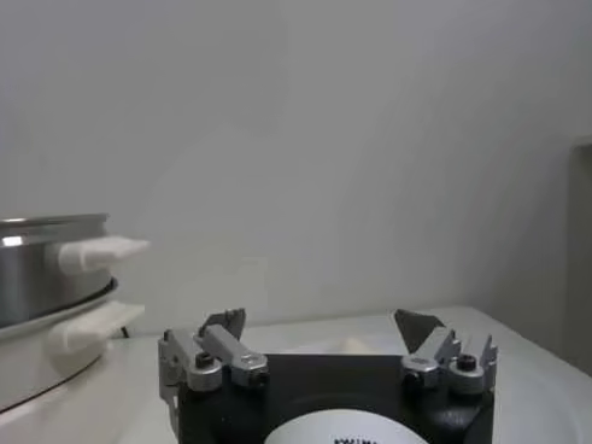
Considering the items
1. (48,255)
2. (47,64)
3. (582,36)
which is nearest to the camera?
(48,255)

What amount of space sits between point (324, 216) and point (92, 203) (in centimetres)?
39.6

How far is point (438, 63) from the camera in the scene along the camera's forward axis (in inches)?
27.62

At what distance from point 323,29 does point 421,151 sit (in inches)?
10.77

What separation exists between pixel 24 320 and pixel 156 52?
519mm

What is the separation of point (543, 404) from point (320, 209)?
42.9 centimetres

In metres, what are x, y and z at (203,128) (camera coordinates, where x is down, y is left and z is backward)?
(-0.157, 0.156, -0.669)

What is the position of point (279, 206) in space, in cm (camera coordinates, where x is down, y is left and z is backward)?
(-2.6, 2.9, -69.5)

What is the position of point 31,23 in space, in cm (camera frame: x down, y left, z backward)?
(-32.0, 42.6, -64.1)

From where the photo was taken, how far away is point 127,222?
0.68 metres

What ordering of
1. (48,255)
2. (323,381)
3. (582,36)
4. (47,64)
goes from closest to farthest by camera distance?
(323,381), (48,255), (47,64), (582,36)

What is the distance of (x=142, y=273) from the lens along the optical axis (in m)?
0.68

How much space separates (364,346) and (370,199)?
0.27m

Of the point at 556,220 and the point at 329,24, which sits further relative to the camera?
the point at 556,220

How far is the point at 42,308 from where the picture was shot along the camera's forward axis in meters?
0.29

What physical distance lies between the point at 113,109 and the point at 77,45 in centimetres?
11.7

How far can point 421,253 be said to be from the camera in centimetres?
72.7

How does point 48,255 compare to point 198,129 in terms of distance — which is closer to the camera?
point 48,255

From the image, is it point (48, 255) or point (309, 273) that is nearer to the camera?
point (48, 255)

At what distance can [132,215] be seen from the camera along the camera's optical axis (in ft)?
2.21

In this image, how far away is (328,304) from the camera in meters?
0.71

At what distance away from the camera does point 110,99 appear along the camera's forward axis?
65.5 centimetres

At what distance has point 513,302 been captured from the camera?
2.469 ft
